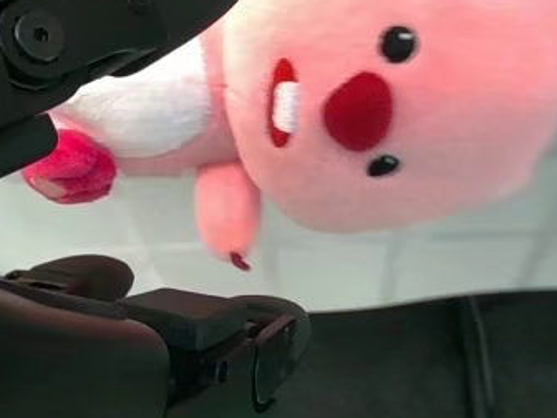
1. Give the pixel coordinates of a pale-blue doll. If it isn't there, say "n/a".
n/a
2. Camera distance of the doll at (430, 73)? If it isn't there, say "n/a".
~20.8 cm
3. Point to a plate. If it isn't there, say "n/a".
n/a
